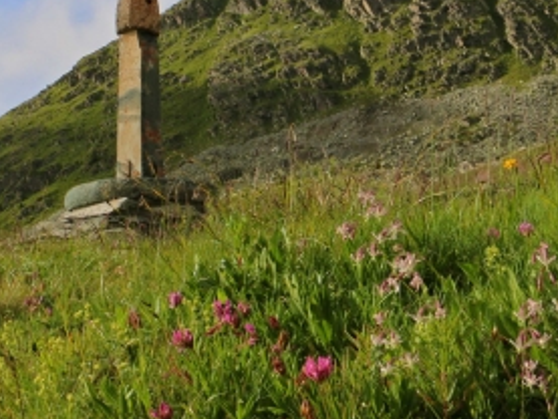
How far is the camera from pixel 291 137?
6.48 metres

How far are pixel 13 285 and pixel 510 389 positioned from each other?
5.32 metres

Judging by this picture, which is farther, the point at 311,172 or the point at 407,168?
the point at 311,172

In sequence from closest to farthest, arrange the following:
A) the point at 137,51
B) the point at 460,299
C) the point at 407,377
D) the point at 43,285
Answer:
the point at 407,377
the point at 460,299
the point at 43,285
the point at 137,51

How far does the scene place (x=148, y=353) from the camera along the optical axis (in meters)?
3.90

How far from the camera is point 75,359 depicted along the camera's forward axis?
4.34 m

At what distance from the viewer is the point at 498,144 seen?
629 centimetres

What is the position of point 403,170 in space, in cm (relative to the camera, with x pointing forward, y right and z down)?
(625, 94, -30)

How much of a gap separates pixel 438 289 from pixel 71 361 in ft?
6.12

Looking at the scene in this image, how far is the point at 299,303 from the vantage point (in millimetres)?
3788

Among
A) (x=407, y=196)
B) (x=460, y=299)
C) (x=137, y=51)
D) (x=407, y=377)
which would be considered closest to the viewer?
(x=407, y=377)

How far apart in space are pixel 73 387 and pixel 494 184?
3.51 metres

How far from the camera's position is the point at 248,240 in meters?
4.61

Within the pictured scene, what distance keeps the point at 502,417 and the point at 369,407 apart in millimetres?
470

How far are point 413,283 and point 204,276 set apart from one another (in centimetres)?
142

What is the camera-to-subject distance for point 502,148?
6.91 metres

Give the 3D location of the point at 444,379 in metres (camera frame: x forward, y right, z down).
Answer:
(2.86, 0.55, 0.57)

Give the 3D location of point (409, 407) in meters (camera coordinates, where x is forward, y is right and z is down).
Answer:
(2.93, 0.45, 0.68)

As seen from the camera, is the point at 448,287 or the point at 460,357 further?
the point at 448,287

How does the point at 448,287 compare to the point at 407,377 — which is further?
the point at 448,287

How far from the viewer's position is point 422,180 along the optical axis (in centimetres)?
644

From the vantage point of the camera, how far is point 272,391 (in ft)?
10.6

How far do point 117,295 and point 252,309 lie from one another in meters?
1.74
